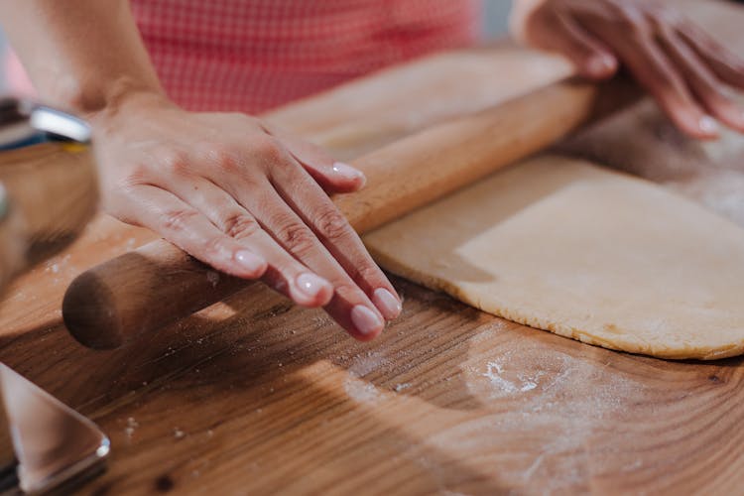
The wooden rolling pin is at a depth of 650mm.
In this photo, of the spot at pixel column 113, row 412 and the spot at pixel column 644, row 68, the more distant one is the spot at pixel column 644, row 68.
The spot at pixel column 108, row 153 is at a depth of 605mm.
The z-distance from the camera to the spot at pixel column 154, row 413 is 543mm.
The wooden rolling pin near column 384, row 200 lies at a distance from the spot at pixel column 108, row 153 of about 150mm.
